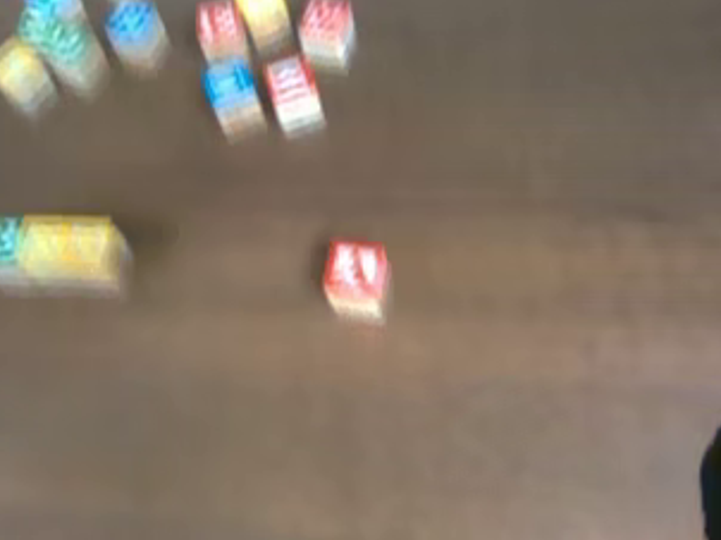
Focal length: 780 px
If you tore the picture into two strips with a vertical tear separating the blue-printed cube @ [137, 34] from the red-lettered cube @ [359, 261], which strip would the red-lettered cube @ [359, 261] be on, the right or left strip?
right
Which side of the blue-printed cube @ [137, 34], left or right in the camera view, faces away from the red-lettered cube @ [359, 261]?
left
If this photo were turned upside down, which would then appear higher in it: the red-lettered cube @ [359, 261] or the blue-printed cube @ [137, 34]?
the red-lettered cube
